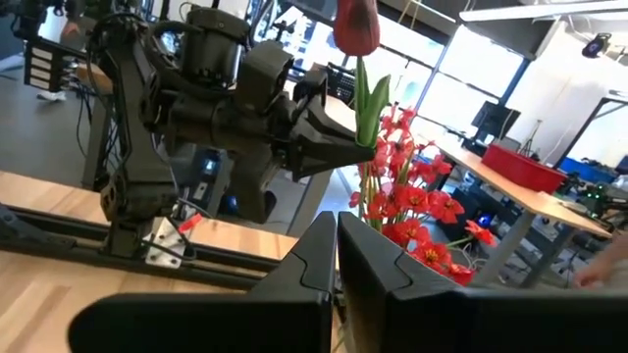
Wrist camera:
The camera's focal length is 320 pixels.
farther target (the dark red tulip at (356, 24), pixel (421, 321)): dark red tulip at (356, 24)
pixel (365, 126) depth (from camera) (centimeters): 27.2
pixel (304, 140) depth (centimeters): 28.4
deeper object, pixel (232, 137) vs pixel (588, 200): pixel (588, 200)
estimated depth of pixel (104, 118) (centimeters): 141.8
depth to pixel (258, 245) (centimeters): 64.3
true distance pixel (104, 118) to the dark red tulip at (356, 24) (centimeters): 155.6
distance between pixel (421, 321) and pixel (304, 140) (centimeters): 24.4
